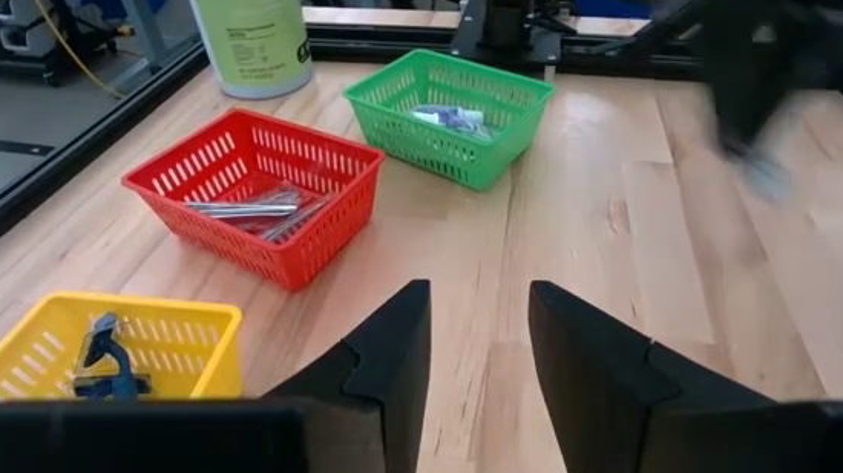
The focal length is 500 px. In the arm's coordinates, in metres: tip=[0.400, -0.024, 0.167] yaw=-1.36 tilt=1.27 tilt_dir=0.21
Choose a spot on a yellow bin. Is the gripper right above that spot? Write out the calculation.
Yellow bin: at (177, 337)
Where the gripper would land: below the image
Error right in the image ≈ -0.153 m
Error up in the image ≈ 0.098 m
Image right, in the arm's axes = (cos(yaw), sin(yaw)) = (cos(-1.36), sin(-1.36)) = (0.209, -0.978)
Image up, in the arm's axes = (-sin(yaw), cos(yaw)) = (0.978, 0.209)
Move = error right × image right + error up × image up = -0.153 × (0.209, -0.978) + 0.098 × (0.978, 0.209) = (0.064, 0.170) m
Target = tip + move = (0.400, -0.024) + (0.064, 0.170) = (0.464, 0.146) m
Length of the move = √(0.064² + 0.170²) = 0.182 m
Lined up (within 0.02 m)? 0.182 ≥ 0.02, so no
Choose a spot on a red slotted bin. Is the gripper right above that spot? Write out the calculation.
Red slotted bin: at (252, 152)
Where the gripper would land: below the image
Error right in the image ≈ -0.169 m
Error up in the image ≈ 0.293 m
Image right, in the arm's axes = (cos(yaw), sin(yaw)) = (cos(-1.36), sin(-1.36)) = (0.209, -0.978)
Image up, in the arm's axes = (-sin(yaw), cos(yaw)) = (0.978, 0.209)
Move = error right × image right + error up × image up = -0.169 × (0.209, -0.978) + 0.293 × (0.978, 0.209) = (0.251, 0.227) m
Target = tip + move = (0.400, -0.024) + (0.251, 0.227) = (0.651, 0.203) m
Length of the move = √(0.251² + 0.227²) = 0.338 m
Lined up (within 0.02 m)? 0.338 ≥ 0.02, so no
